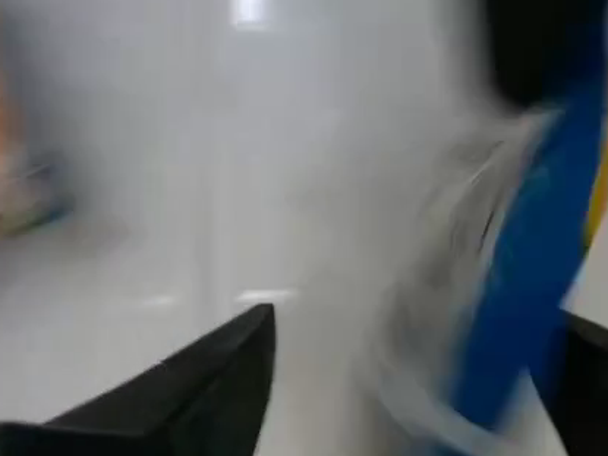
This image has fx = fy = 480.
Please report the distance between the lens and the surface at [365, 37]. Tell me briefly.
Roughly 219 mm.
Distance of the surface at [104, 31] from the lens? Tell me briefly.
About 224 mm from the camera.
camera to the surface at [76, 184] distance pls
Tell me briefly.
Around 215 mm.
